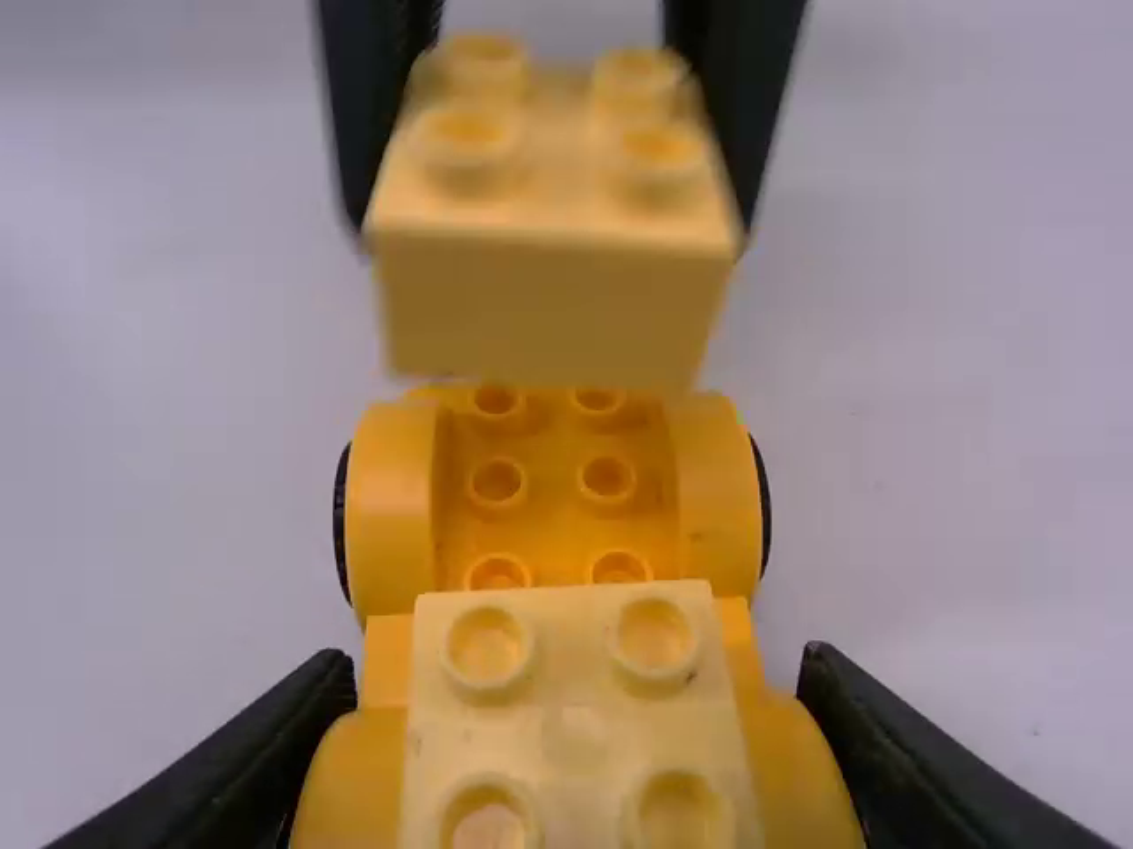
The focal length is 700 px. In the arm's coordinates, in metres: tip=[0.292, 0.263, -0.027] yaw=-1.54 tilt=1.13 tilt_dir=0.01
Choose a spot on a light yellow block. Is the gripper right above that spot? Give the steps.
Light yellow block: pixel (570, 710)
Where the gripper would land: (573, 686)
Gap right in the image: about -0.001 m
Gap up in the image: about -0.012 m
Image right, in the arm's axes = (cos(yaw), sin(yaw)) = (cos(-1.54), sin(-1.54)) = (0.031, -1.000)
Image up, in the arm's axes = (-sin(yaw), cos(yaw)) = (1.000, 0.031)
Move = gap right * image right + gap up * image up = -0.001 * (0.031, -1.000) + (-0.012) * (1.000, 0.031) = (-0.012, 0.001) m
New position = tip + move = (0.292, 0.263) + (-0.012, 0.001) = (0.280, 0.264) m
Distance to move = sqrt((-0.012)^2 + 0.001^2) = 0.012 m
Lined up (within 0.02 m)? 0.012 < 0.02, so yes
